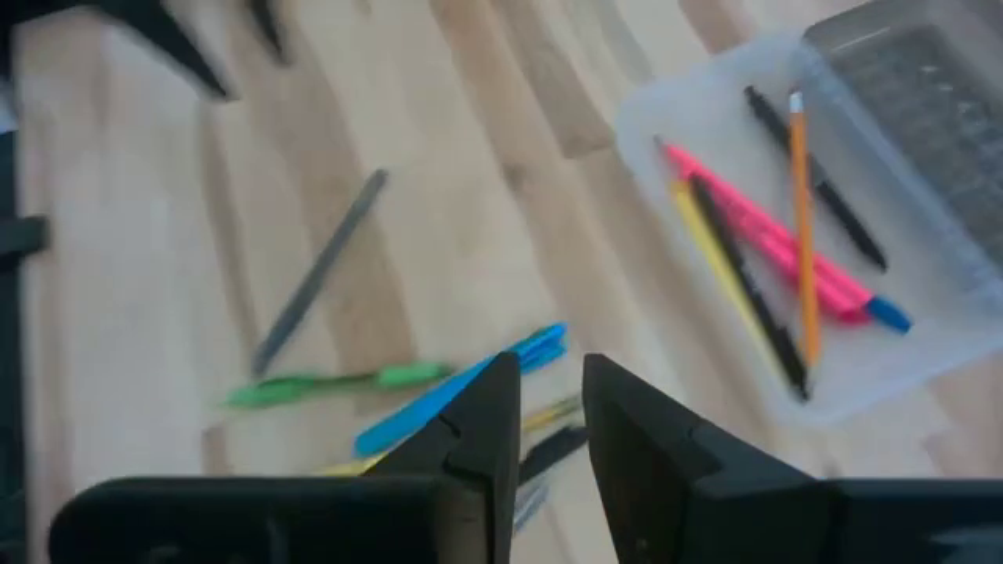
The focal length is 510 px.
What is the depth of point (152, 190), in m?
0.353
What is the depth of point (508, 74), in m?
0.370
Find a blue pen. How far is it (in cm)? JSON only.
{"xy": [541, 350], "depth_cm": 29.2}
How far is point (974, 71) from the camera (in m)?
0.342
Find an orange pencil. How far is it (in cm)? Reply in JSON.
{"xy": [800, 127], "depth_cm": 31.9}
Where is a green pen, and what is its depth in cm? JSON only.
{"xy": [290, 386], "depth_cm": 29.4}
